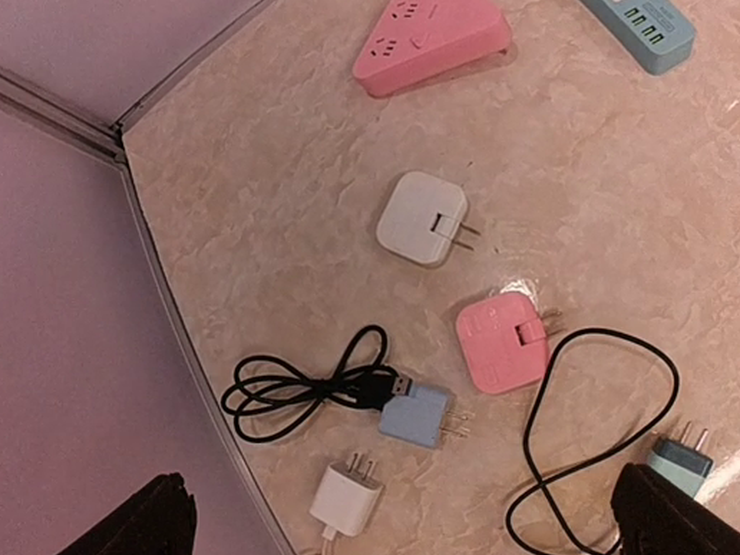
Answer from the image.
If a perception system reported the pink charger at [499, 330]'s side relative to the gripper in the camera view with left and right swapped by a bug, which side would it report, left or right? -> left
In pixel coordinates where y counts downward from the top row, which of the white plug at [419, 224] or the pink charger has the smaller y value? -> the white plug
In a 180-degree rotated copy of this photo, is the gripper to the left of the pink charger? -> no
